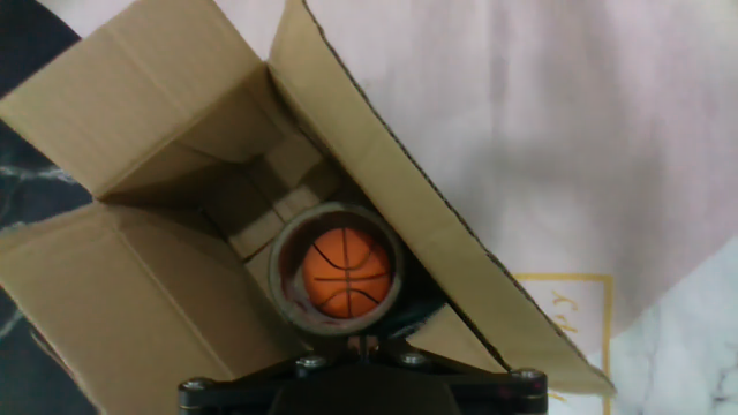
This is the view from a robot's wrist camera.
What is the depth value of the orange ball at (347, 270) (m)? The orange ball at (347, 270) sits about 0.325 meters away.
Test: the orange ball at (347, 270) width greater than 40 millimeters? yes
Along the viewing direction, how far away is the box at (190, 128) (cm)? That's 25.3 centimeters.
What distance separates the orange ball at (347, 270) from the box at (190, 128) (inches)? My estimate is 5.1 inches.
